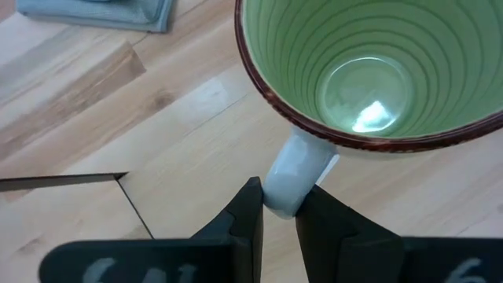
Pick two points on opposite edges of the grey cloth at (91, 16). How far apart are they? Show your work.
Real size: about 14.9 cm
Edge pixels: (27, 16), (167, 16)
Size in pixels = 167 - 27 = 140 px
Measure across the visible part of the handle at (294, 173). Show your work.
Real size: about 1.5 cm
Edge pixels: (274, 163), (314, 184)
Size in pixels = sqrt((314 - 274)^2 + (184 - 163)^2) = 45 px
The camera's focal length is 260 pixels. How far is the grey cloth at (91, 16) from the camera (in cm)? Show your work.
Depth = focal length * real size / size in pixels = 260 * 14.9 / 140 = 27.7 cm
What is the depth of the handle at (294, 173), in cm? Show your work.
Depth = focal length * real size / size in pixels = 260 * 1.5 / 45 = 8.7 cm
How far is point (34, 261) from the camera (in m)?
0.254
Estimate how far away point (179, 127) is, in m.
0.264
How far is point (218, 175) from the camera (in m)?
0.216
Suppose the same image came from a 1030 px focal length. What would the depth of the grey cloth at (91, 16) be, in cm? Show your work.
Depth = focal length * real size / size in pixels = 1030 * 14.9 / 140 = 109.6 cm
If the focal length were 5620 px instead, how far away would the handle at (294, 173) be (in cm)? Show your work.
Depth = focal length * real size / size in pixels = 5620 * 1.5 / 45 = 187.3 cm
